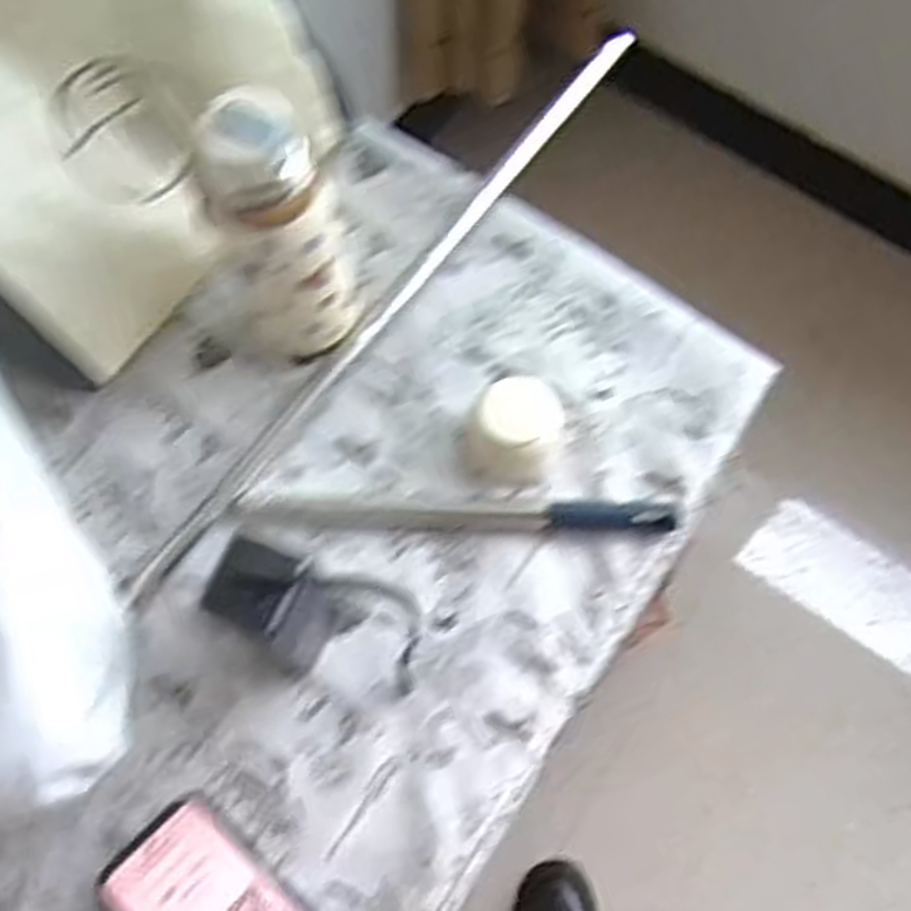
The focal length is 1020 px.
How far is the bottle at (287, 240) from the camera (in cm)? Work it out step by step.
Edge pixels: (230, 89), (319, 355)
Real span ≈ 17.7 cm
Span in pixels = √((319 − 230)² + (355 − 89)²) = 280 px
Depth = focal length × real span ÷ span in pixels = 1020 × 17.7 ÷ 280 = 64.5 cm
